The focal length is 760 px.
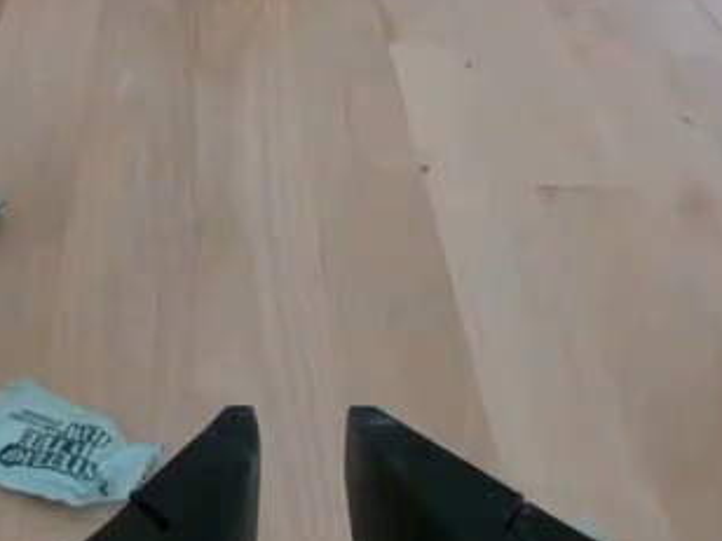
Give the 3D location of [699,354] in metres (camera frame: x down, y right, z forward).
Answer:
(0.030, 0.114, 0.283)

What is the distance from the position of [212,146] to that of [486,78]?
14.1 cm

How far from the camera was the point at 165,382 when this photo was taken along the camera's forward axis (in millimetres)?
228

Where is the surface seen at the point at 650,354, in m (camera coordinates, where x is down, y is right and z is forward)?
(0.029, 0.097, 0.279)

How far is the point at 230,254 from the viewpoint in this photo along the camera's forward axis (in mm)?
269

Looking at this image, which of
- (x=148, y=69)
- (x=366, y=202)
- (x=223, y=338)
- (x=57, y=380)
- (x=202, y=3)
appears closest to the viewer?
(x=57, y=380)

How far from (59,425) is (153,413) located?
28 millimetres

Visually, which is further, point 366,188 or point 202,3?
point 202,3

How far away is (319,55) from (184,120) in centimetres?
8.2

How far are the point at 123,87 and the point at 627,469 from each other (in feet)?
0.794

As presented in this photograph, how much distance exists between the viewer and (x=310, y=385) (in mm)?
240

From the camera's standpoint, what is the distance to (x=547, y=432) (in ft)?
0.812

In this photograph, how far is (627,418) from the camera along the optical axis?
25.8 centimetres

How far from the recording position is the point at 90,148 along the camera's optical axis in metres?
0.290

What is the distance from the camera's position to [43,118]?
0.975 ft

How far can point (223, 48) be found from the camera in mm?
353

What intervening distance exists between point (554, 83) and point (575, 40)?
44 millimetres

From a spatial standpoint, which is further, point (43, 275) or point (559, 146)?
point (559, 146)

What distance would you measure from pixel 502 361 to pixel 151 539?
0.209m

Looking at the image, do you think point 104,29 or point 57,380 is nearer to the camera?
point 57,380

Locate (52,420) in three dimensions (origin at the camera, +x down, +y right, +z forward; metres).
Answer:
(0.044, -0.090, 0.208)

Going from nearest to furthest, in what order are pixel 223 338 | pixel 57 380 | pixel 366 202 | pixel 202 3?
pixel 57 380
pixel 223 338
pixel 366 202
pixel 202 3

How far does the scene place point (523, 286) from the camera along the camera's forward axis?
28.7 cm
